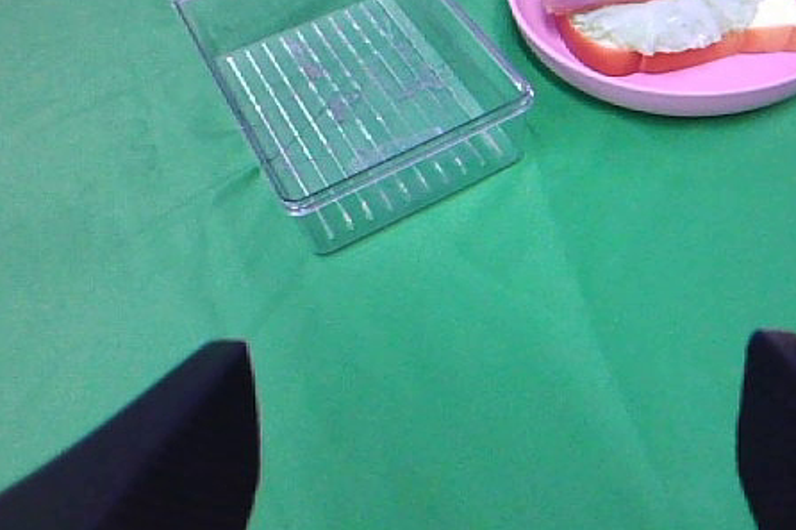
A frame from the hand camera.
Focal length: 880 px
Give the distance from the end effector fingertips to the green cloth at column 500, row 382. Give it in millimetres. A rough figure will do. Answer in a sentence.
From the fingertips, the distance to the green cloth comes to 274 mm.

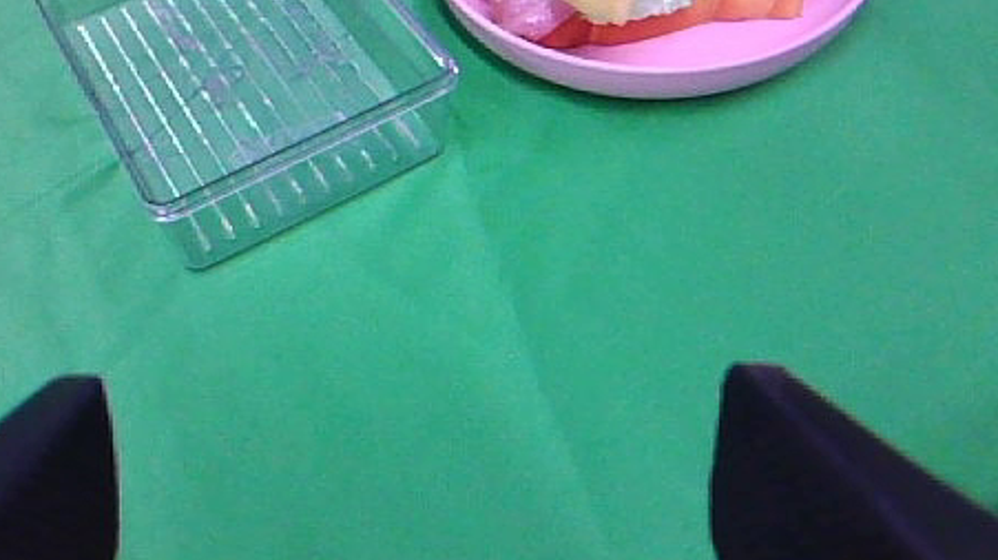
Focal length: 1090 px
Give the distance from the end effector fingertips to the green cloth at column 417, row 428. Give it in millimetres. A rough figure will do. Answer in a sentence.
From the fingertips, the distance to the green cloth comes to 274 mm.

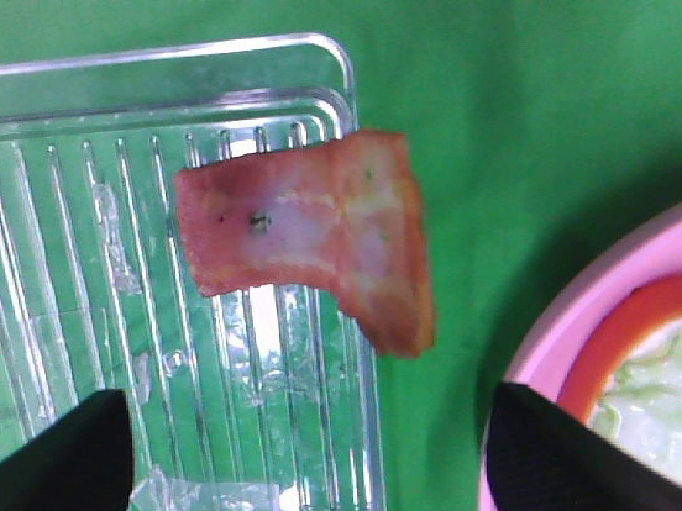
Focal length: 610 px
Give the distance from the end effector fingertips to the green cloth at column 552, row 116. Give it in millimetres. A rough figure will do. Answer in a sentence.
From the fingertips, the distance to the green cloth comes to 124 mm.

